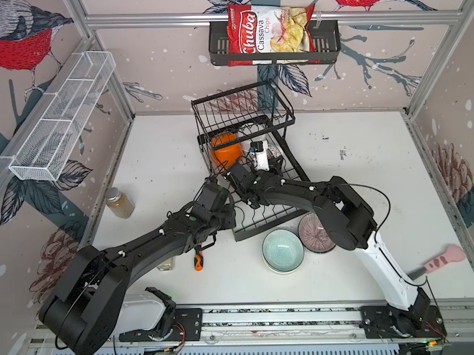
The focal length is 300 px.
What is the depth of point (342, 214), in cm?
62.0
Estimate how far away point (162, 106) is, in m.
1.238
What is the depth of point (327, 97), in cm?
123.0
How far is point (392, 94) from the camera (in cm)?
121.6
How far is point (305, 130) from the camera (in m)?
1.183
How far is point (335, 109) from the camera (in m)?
1.278
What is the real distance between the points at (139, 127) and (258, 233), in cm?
65.5
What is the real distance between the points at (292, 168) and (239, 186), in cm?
28.8
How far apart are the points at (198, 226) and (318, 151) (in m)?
0.613
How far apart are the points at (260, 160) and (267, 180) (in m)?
0.136
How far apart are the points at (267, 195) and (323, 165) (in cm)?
40.6
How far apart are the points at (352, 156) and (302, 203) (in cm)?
52.8
